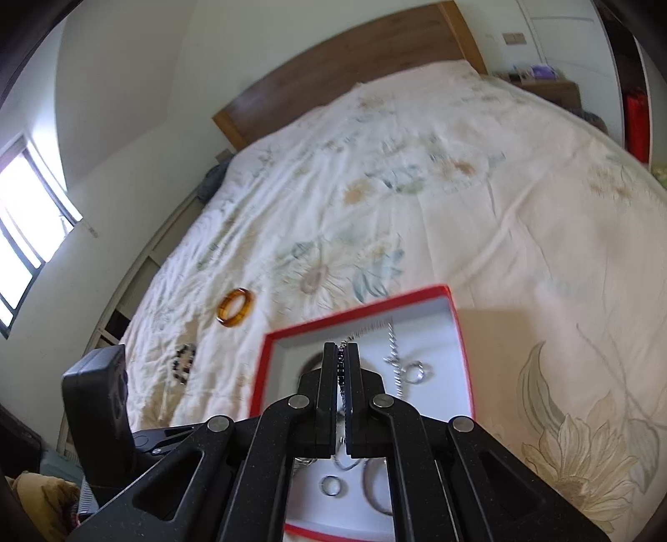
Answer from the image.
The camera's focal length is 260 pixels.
The camera is separated from the wooden headboard near (354,71) by 1168 millimetres.
From the viewpoint of this photo, the spot at (252,204) is 778 millimetres away.
In this photo, of the spot at (359,67) and the spot at (376,335), the more distant one is the spot at (359,67).
Looking at the spot at (220,224) and the spot at (492,420), the camera sits closer to the spot at (492,420).
